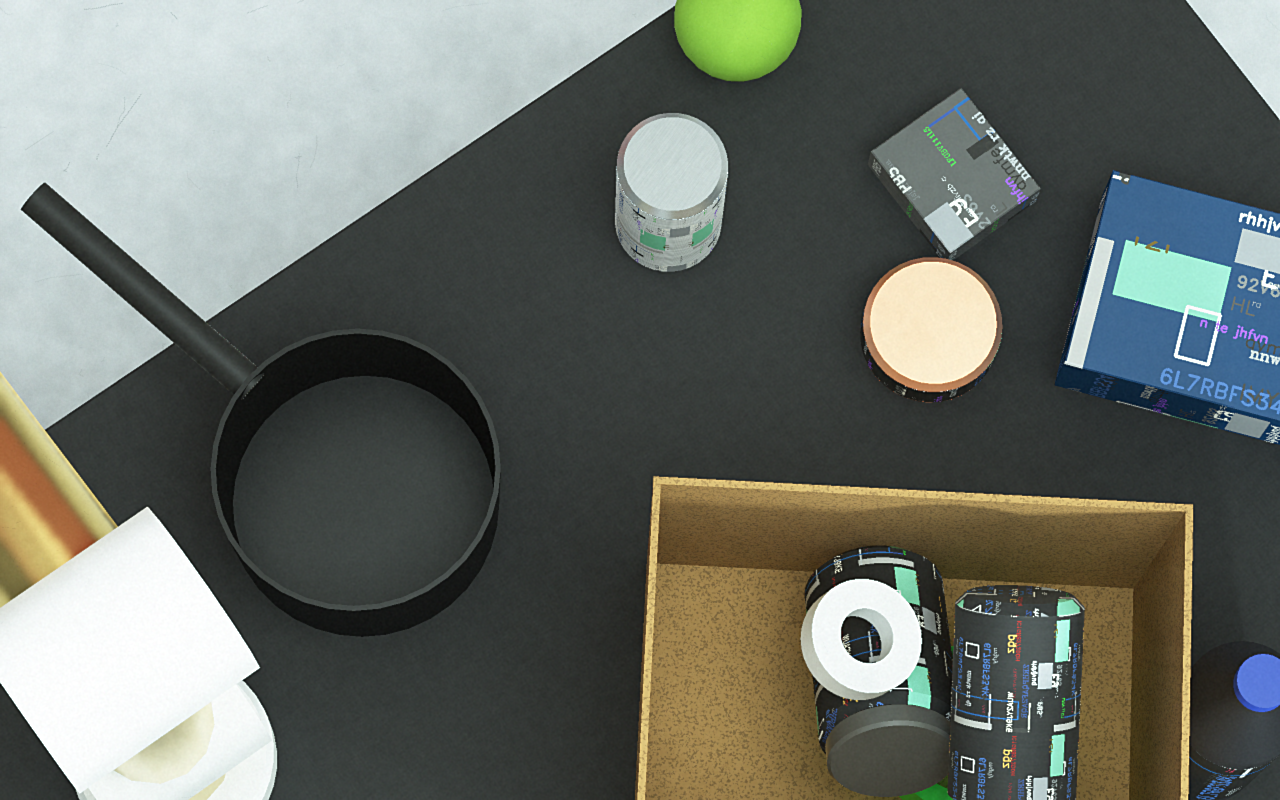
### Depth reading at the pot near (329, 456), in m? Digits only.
2.45

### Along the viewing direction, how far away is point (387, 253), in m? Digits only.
2.49

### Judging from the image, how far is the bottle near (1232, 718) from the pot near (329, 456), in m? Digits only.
0.58

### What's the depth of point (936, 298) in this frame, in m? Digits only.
2.45

